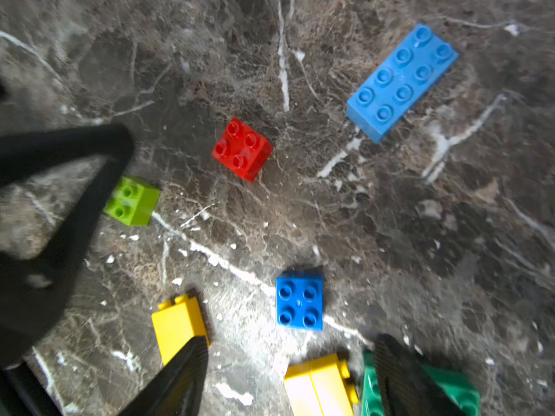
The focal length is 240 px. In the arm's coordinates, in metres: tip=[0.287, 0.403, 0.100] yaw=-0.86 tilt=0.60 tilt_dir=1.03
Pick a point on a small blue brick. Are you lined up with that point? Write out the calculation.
Small blue brick: at (299, 300)
Spot straight below the gripper: (307, 303)
Error right in the picture ≈ -0.006 m
Error up in the picture ≈ 0.001 m
Picture right, in the arm's axes = (cos(yaw), sin(yaw)) = (cos(-0.86), sin(-0.86)) = (0.652, -0.758)
Picture up, in the arm's axes = (-sin(yaw), cos(yaw)) = (0.758, 0.652)
Move = error right × picture right + error up × picture up = -0.006 × (0.652, -0.758) + 0.001 × (0.758, 0.652) = (-0.003, 0.005) m
Target = tip + move = (0.287, 0.403) + (-0.003, 0.005) = (0.284, 0.408) m
Length of the move = √((-0.003)² + 0.005²) = 0.006 m
Lined up (within 0.02 m)? 0.006 < 0.02, so yes
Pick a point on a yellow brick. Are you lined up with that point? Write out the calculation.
Yellow brick: at (318, 385)
Spot straight below the gripper: (307, 303)
Error right in the picture ≈ 0.006 m
Error up in the picture ≈ -0.051 m
Picture right, in the arm's axes = (cos(yaw), sin(yaw)) = (cos(-0.86), sin(-0.86)) = (0.652, -0.758)
Picture up, in the arm's axes = (-sin(yaw), cos(yaw)) = (0.758, 0.652)
Move = error right × picture right + error up × picture up = 0.006 × (0.652, -0.758) + (-0.051) × (0.758, 0.652) = (-0.035, -0.038) m
Target = tip + move = (0.287, 0.403) + (-0.035, -0.038) = (0.252, 0.365) m
Length of the move = √((-0.035)² + (-0.038)²) = 0.052 m
Lined up (within 0.02 m)? 0.052 ≥ 0.02, so no
